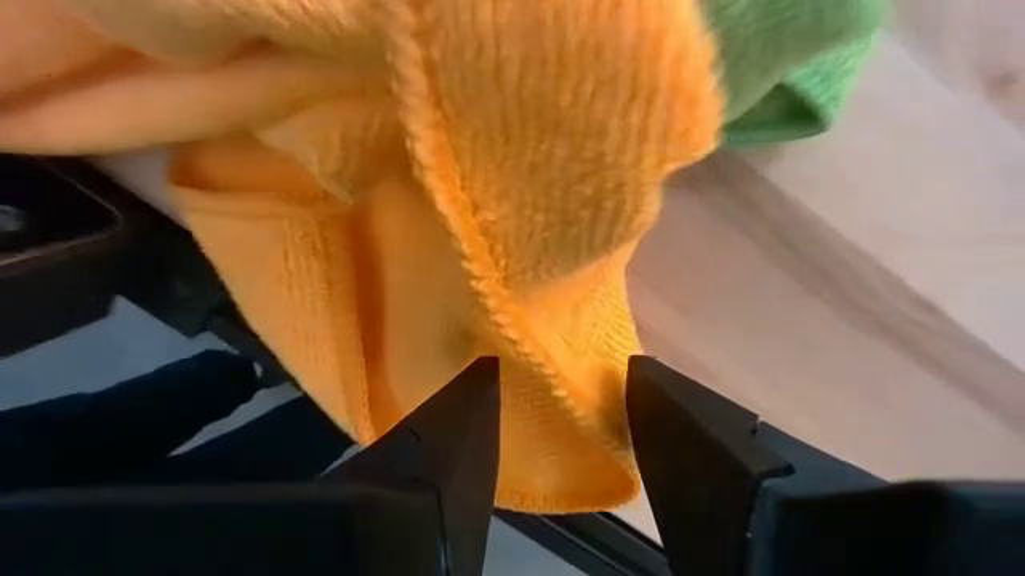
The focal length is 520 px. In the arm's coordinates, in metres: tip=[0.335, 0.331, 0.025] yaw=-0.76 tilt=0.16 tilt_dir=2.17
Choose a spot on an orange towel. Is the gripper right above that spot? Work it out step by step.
Orange towel: pixel (433, 144)
Spot straight below the gripper: (572, 377)
Error right in the picture ≈ -0.016 m
Error up in the picture ≈ 0.049 m
Picture right, in the arm's axes = (cos(yaw), sin(yaw)) = (cos(-0.76), sin(-0.76)) = (0.725, -0.689)
Picture up, in the arm's axes = (-sin(yaw), cos(yaw)) = (0.689, 0.725)
Move = error right · picture right + error up · picture up = -0.016 · (0.725, -0.689) + 0.049 · (0.689, 0.725) = (0.022, 0.047) m
Goal = tip + move = (0.335, 0.331) + (0.022, 0.047) = (0.357, 0.378) m
Length of the move = √(0.022² + 0.047²) = 0.052 m
Lined up (within 0.02 m)? 0.052 ≥ 0.02, so no
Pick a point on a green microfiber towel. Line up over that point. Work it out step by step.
Green microfiber towel: pixel (795, 42)
Spot straight below the gripper: (572, 377)
Error right in the picture ≈ 0.027 m
Error up in the picture ≈ 0.062 m
Picture right, in the arm's axes = (cos(yaw), sin(yaw)) = (cos(-0.76), sin(-0.76)) = (0.725, -0.689)
Picture up, in the arm's axes = (-sin(yaw), cos(yaw)) = (0.689, 0.725)
Move = error right · picture right + error up · picture up = 0.027 · (0.725, -0.689) + 0.062 · (0.689, 0.725) = (0.062, 0.026) m
Goal = tip + move = (0.335, 0.331) + (0.062, 0.026) = (0.397, 0.357) m
Length of the move = √(0.062² + 0.026²) = 0.067 m
Lined up already (within 0.02 m)? 0.067 ≥ 0.02, so no
